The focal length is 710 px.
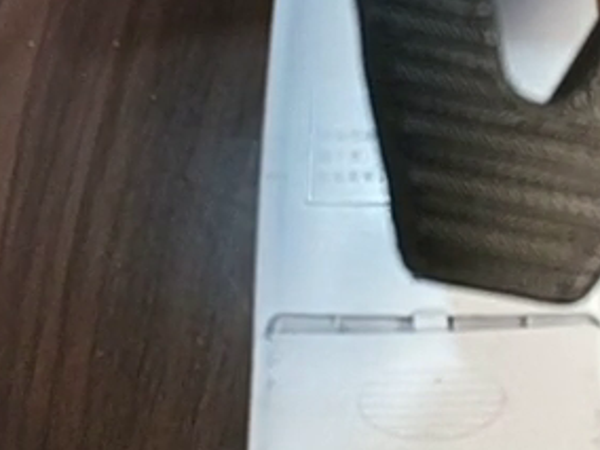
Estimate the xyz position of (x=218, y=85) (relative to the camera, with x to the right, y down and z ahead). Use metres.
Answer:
(-0.016, -0.026, 0.133)

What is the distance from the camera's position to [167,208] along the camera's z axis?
13.0 cm

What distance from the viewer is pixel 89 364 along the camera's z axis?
128mm

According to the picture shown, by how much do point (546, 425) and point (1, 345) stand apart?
0.336 ft

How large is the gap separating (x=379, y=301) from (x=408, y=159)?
0.050 meters

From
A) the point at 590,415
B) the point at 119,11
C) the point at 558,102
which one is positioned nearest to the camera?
the point at 558,102

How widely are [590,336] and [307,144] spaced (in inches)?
1.91

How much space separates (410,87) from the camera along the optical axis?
47 mm

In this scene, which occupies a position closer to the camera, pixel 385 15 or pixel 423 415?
pixel 385 15

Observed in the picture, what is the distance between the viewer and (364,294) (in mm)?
97

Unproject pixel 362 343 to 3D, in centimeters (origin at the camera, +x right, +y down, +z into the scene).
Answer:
(0.8, 1.6, 9.4)

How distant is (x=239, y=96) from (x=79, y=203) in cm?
3.8

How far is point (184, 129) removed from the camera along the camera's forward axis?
13.2cm

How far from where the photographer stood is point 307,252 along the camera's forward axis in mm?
101

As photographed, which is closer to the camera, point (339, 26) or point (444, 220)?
point (444, 220)

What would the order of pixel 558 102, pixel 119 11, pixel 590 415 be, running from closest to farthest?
pixel 558 102 → pixel 590 415 → pixel 119 11

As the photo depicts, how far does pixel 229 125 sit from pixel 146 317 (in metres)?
0.038

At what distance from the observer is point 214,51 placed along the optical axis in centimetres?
13.4

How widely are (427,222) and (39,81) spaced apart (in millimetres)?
117

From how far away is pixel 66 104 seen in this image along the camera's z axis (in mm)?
140

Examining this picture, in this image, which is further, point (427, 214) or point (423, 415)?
point (423, 415)

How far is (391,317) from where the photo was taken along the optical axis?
95mm

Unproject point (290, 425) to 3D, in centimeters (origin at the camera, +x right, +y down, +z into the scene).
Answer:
(-0.2, 2.7, 9.2)
